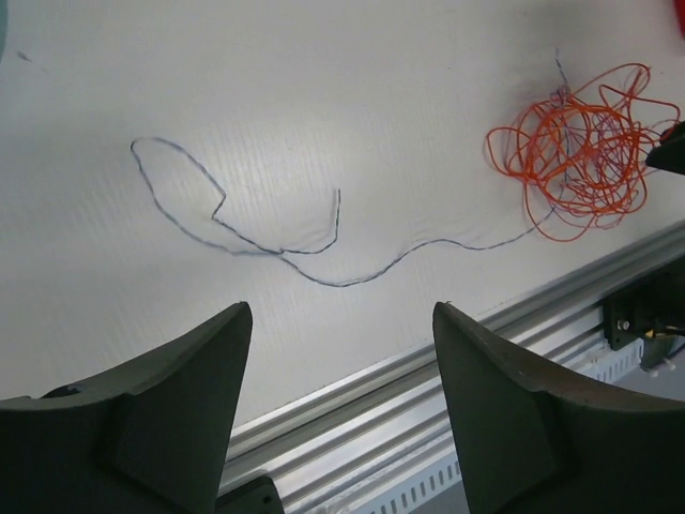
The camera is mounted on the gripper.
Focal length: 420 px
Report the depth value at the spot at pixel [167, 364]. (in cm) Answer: approx. 9.1 centimetres
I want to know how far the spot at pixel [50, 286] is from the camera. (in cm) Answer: approx. 26.4 centimetres
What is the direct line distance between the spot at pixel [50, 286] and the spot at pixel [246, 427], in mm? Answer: approx. 172 millimetres
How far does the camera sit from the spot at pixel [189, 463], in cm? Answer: approx. 9.3 centimetres
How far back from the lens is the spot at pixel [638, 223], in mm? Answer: approx. 477 millimetres
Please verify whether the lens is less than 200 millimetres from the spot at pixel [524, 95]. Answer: nope
